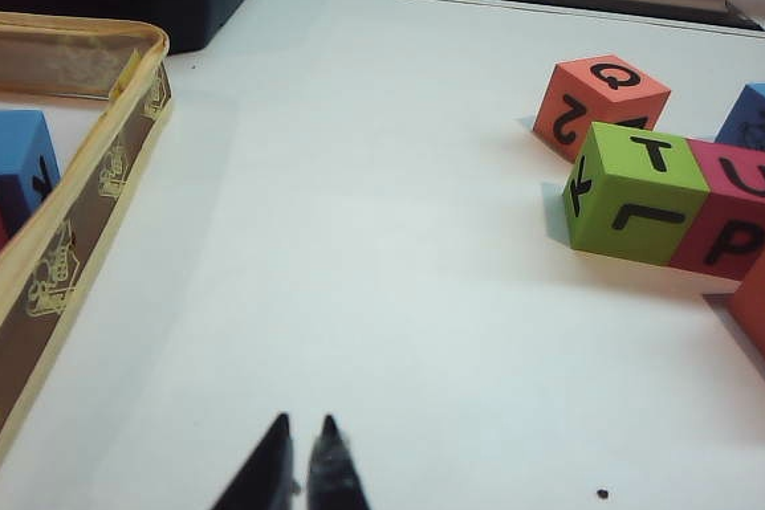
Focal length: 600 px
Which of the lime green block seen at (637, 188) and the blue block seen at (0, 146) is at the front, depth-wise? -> It looks like the blue block is nearer.
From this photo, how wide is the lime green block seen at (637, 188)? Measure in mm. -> Looks like 68mm.
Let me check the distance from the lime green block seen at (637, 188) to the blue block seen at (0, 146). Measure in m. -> I'd say 0.284m.
